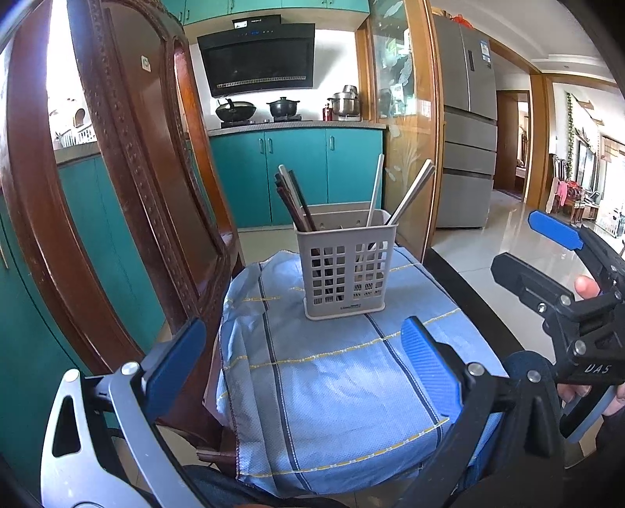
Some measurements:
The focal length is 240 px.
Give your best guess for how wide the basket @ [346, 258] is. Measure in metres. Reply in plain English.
It measures about 0.129 m.
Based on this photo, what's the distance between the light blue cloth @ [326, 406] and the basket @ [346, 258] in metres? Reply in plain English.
My estimate is 0.193 m.
